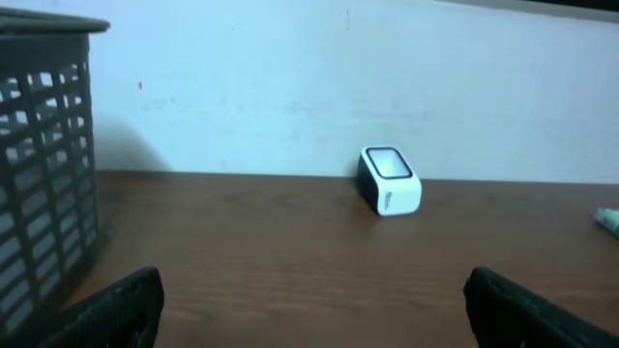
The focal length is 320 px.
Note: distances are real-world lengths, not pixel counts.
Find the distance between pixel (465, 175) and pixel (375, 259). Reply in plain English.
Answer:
The distance separating pixel (465, 175) and pixel (375, 259) is roughly 39.5 cm.
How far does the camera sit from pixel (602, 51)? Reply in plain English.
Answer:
The image puts pixel (602, 51) at a depth of 61.6 cm.
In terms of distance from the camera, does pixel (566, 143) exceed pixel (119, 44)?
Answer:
Yes
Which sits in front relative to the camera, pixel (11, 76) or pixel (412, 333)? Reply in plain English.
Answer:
In this photo, of pixel (11, 76) and pixel (412, 333), the one closer to the camera is pixel (11, 76).
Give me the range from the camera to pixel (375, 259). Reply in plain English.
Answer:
Along the camera's viewing axis, pixel (375, 259) is 45.6 cm out.
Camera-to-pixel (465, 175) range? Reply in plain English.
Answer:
Along the camera's viewing axis, pixel (465, 175) is 72.4 cm out.
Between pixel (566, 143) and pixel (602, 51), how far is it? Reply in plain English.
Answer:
The 3D distance between pixel (602, 51) and pixel (566, 143) comes to 19.5 cm.
